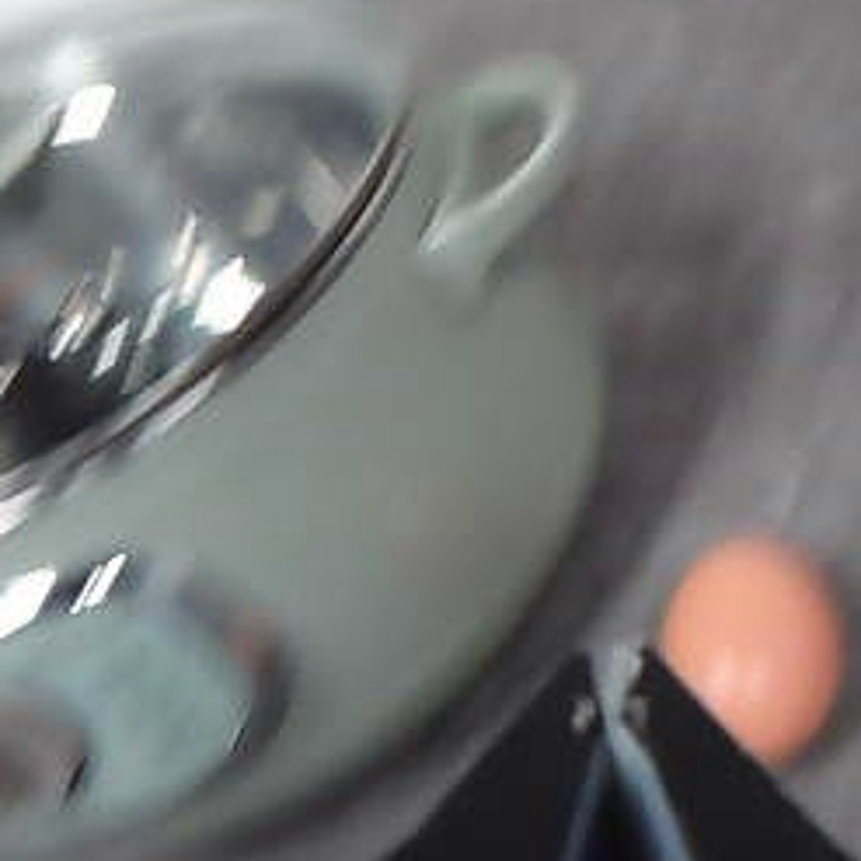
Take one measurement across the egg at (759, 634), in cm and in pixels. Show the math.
Real size ≈ 4.8 cm
Endpoints: (691, 566), (834, 709)
Size in pixels = sqrt((834 - 691)^2 + (709 - 566)^2) = 202 px
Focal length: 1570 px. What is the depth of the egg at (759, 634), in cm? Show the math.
Distance from the camera = focal length * real size / size in pixels = 1570 * 4.8 / 202 = 37.3 cm
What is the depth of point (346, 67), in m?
0.423
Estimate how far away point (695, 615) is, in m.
0.369
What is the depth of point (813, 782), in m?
0.367
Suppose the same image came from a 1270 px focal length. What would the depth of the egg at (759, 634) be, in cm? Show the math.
Distance from the camera = focal length * real size / size in pixels = 1270 * 4.8 / 202 = 30.2 cm
